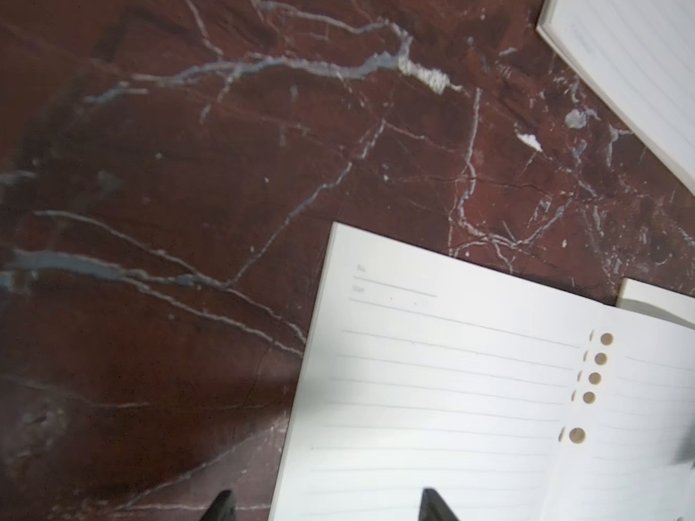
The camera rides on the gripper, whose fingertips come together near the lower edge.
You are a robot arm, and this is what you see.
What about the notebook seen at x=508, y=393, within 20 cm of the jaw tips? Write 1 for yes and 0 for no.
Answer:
1
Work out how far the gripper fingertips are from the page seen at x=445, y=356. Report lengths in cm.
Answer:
7.2 cm
